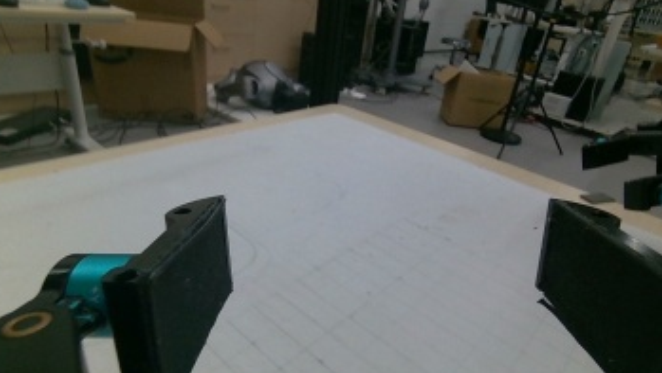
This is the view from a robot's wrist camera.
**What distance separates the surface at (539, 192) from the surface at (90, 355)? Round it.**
They're about 18 in apart.

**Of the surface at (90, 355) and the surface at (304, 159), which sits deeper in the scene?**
Farther: the surface at (304, 159)

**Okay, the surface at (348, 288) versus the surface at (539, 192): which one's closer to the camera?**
The surface at (348, 288) is closer to the camera.

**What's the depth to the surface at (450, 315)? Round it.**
Approximately 11 in.

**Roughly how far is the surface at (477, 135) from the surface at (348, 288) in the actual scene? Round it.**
About 105 in.

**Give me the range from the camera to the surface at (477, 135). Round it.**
The camera is 108 in from the surface at (477, 135).

